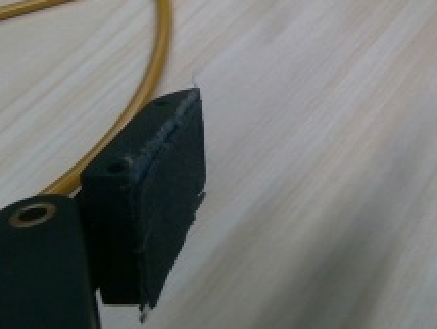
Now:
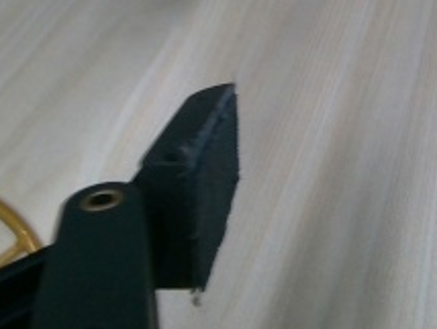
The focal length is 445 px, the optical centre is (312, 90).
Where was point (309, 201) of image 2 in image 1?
[425, 28]
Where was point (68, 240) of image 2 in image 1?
on the gripper
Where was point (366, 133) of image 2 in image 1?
out of view
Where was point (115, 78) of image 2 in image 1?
out of view
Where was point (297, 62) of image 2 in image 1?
out of view
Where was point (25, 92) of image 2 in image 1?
out of view
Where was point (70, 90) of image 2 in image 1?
out of view
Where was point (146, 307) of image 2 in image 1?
on the gripper
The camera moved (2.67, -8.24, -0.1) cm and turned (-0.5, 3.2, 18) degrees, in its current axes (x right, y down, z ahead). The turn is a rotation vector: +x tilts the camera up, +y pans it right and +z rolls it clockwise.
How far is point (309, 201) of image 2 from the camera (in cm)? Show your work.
In image 1: (425, 28)
Lens distortion: small
With the camera's turn undone = (425, 28) rotated by (0.5, -3.2, -18) degrees = (375, -3)
Parallax in y = -3 - 201 = -204 px
Pixels from centre = -3 - 90 = -93 px
Depth = (focal length * move down - pixels from centre * move ahead) / parallax = (445 * (-8.24) - (-93) * (-0.1)) / (-204) = (-3666.8 - 9.3) / (-204) = -3676.1 / (-204) = 18.0 cm
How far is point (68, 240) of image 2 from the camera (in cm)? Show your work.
In image 1: it moves with the camera, so can't triangulate
Estimated depth: about 5.9 cm
